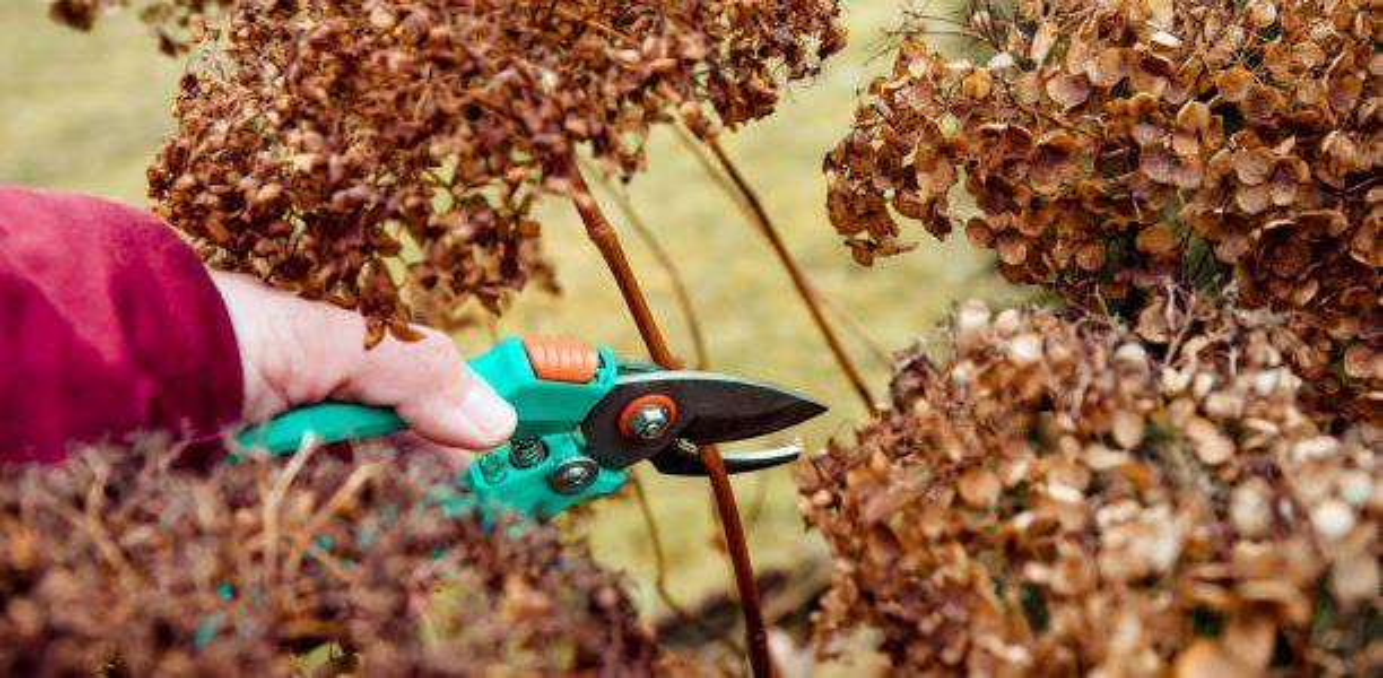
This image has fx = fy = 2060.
(1) What distance separates the hydrangea stem @ (796, 276) from the camera? Use a full sentence.
Solution: The camera sees the hydrangea stem @ (796, 276) at a depth of 827 mm.
(2) Find the distance between the pruning shears and the camera. Use a full sentence.
Solution: The range from the camera to the pruning shears is 666 mm.
(3) From where this photo was taken, how far away is the spot at pixel (925, 93)? Use a full sentence.
Solution: The distance from the camera to the spot at pixel (925, 93) is 653 mm.
(4) Find the depth of the teal plastic grip @ (496, 464). Use a full sentence.
Solution: The z-distance from the camera to the teal plastic grip @ (496, 464) is 667 mm.
(5) How far away does the spot at pixel (1318, 466) sit from the point where this was shot? Use a full sentence.
Solution: The range from the camera to the spot at pixel (1318, 466) is 507 mm.
(6) When you look at this photo, can you tell me which of the two, the spot at pixel (380, 487) or the spot at pixel (1375, 100), is positioned farther away from the camera that took it? Use a full sentence.
Solution: Of the two, the spot at pixel (380, 487) and the spot at pixel (1375, 100), the farther is the spot at pixel (1375, 100).
